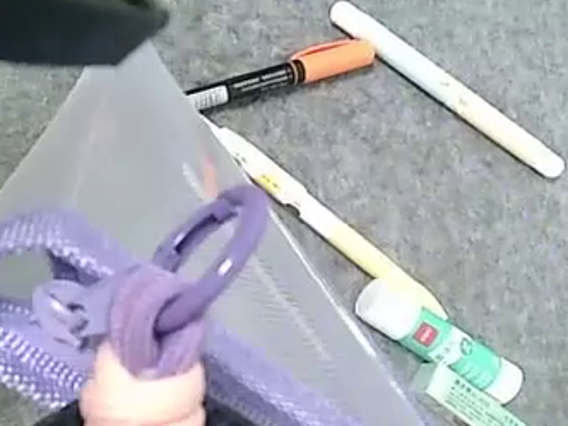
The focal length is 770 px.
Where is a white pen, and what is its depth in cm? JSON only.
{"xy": [396, 52], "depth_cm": 36.7}
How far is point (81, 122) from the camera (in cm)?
31.8
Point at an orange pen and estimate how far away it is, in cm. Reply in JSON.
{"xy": [317, 64], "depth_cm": 35.1}
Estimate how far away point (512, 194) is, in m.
0.386
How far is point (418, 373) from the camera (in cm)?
34.6
